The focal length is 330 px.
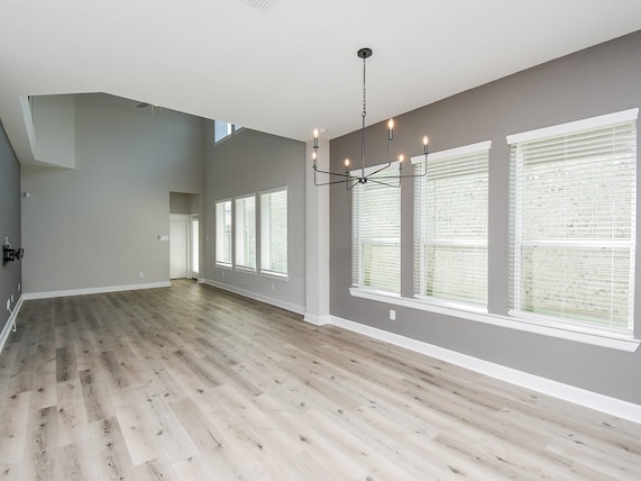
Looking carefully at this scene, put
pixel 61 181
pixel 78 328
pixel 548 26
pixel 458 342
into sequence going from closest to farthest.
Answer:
pixel 548 26 < pixel 458 342 < pixel 78 328 < pixel 61 181

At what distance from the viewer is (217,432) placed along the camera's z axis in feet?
7.39

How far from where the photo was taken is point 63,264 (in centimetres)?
707

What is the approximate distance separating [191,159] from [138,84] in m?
6.03

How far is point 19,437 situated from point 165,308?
3.95 metres

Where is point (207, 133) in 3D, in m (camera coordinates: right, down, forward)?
(-3.11, -2.94, 8.84)

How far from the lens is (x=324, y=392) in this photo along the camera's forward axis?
112 inches

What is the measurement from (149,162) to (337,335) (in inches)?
266

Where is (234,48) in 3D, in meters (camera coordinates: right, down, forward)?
(-0.69, -1.53, 2.58)

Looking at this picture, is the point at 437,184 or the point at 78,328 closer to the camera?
the point at 437,184

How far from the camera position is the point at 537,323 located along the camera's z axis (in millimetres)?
2945

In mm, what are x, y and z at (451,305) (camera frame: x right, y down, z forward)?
(1419, 700, 3562)

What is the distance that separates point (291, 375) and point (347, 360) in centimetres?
72

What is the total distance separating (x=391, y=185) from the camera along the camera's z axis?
4.03 metres

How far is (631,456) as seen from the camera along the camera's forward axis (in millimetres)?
2070

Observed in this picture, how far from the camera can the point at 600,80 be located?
2.63 meters

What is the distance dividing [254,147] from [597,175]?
5654 millimetres

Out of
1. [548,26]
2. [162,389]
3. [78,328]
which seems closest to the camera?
[548,26]

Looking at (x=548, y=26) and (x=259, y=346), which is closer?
(x=548, y=26)

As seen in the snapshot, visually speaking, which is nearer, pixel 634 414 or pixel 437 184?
pixel 634 414

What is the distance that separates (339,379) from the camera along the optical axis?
3.12 metres

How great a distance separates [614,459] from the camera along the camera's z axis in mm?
2049

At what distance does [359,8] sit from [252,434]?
298 cm
